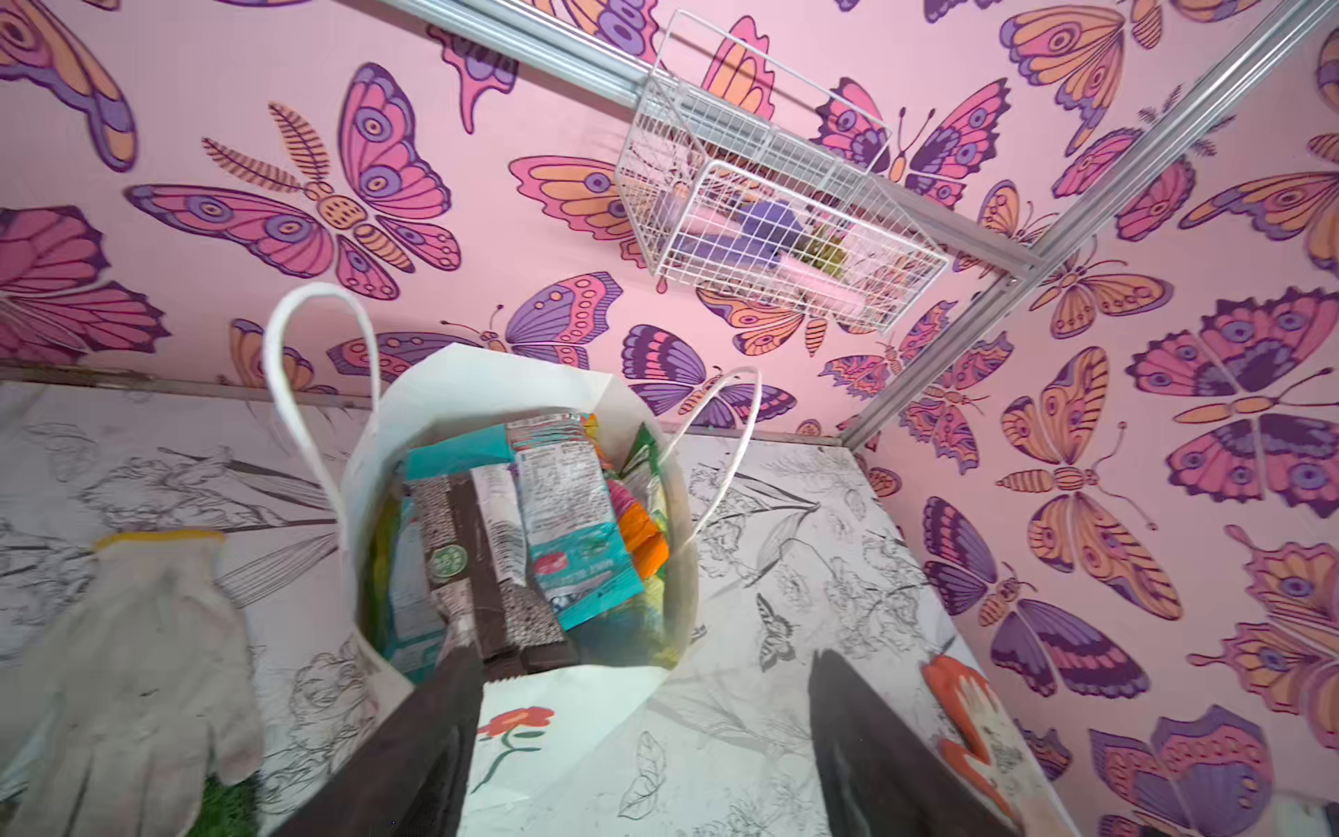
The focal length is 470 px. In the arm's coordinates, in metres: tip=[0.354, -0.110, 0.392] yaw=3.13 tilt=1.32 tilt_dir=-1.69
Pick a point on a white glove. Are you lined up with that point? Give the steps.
White glove: at (137, 669)
Where the gripper would land, going straight down: below the picture
Offset right in the picture ≈ -0.228 m
Offset up in the picture ≈ 0.098 m
Picture right, in the arm's axes = (cos(yaw), sin(yaw)) = (cos(3.13), sin(3.13)) = (-1.000, 0.012)
Picture up, in the arm's axes = (-sin(yaw), cos(yaw)) = (-0.012, -1.000)
Move = offset right × picture right + offset up × picture up = -0.228 × (-1.000, 0.012) + 0.098 × (-0.012, -1.000) = (0.227, -0.101) m
Goal = tip + move = (0.354, -0.110) + (0.227, -0.101) = (0.581, -0.211) m
Distance to move = √(0.227² + (-0.101)²) = 0.248 m
Lined up (within 0.02 m)? 0.248 ≥ 0.02, so no
